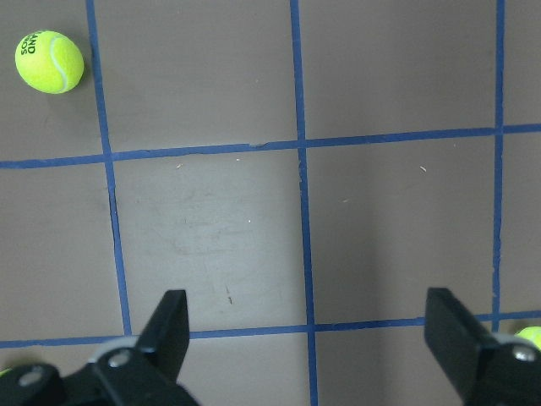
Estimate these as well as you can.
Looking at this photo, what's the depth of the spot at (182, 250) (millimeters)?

approx. 502 mm

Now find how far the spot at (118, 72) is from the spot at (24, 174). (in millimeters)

approx. 175 mm

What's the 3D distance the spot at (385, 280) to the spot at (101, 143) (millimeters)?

approx. 395 mm

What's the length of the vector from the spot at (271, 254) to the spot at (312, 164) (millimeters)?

approx. 124 mm

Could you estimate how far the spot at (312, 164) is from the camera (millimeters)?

approx. 486 mm

